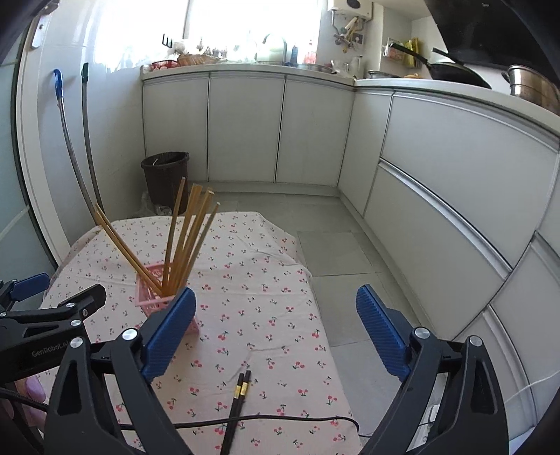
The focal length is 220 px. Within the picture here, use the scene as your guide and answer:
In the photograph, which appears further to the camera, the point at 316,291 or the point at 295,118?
the point at 295,118

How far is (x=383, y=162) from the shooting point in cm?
81.4

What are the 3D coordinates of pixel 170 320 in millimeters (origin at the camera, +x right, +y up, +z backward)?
(-47, -39, -81)

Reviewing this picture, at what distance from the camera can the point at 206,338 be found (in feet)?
0.969

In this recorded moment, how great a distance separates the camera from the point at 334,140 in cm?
114.2

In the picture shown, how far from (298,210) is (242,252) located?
0.777 metres

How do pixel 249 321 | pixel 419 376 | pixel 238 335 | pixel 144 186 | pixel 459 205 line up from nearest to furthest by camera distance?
1. pixel 419 376
2. pixel 238 335
3. pixel 249 321
4. pixel 459 205
5. pixel 144 186

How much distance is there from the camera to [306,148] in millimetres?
1163

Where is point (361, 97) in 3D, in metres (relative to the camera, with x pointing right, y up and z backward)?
(0.450, 0.705, -0.915)

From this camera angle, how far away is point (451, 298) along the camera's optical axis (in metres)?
0.447

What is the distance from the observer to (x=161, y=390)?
208mm

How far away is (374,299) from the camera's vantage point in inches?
3.71

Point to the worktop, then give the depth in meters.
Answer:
[263, 279], 0.413 meters

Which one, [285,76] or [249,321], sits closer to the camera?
[249,321]

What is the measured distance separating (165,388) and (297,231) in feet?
2.914

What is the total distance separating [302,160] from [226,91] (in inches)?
23.01

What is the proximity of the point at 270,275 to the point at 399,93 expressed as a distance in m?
0.835

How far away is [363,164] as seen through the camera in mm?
989
